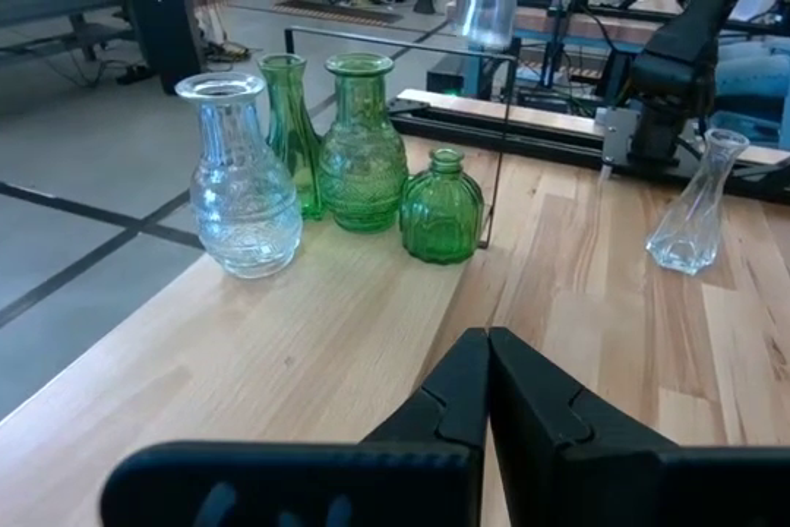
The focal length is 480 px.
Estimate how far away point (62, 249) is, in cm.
179.0
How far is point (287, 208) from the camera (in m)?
0.338
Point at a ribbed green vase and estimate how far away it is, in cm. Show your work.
Pixel: (442, 198)
Endpoints: (437, 263), (446, 149)
Size in the image = sqrt((446 - 437)^2 + (263 - 149)^2) = 114 px
Actual size: about 8.7 cm
Distance from the camera = focal length * actual size / size in the image = 480 * 8.7 / 114 = 36.6 cm
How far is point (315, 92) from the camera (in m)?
3.114
